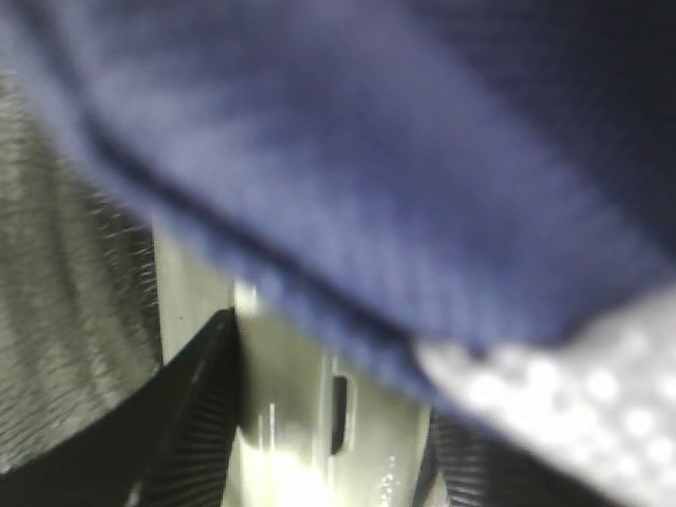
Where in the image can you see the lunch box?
(290, 424)

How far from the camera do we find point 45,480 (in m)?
0.060

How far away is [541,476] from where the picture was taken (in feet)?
0.200

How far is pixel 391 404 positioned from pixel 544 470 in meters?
0.038

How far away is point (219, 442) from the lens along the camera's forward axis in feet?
0.321

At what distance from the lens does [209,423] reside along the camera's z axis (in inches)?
3.60

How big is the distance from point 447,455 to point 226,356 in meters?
0.048

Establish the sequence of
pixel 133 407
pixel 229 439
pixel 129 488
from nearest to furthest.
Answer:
pixel 129 488, pixel 133 407, pixel 229 439

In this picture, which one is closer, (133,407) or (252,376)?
(133,407)

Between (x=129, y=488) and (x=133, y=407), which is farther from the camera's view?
(x=133, y=407)

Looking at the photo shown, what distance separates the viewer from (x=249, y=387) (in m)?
0.107

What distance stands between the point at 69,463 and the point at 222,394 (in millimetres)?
36

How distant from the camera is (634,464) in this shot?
63 mm

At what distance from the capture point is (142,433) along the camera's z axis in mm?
72

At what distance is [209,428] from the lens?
92 mm

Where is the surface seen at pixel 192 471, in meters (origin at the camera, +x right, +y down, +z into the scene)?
(-0.023, 0.037, 0.082)

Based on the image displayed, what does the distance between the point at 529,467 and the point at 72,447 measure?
2.32 inches

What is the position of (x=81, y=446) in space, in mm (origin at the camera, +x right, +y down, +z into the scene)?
(-34, 28, 69)
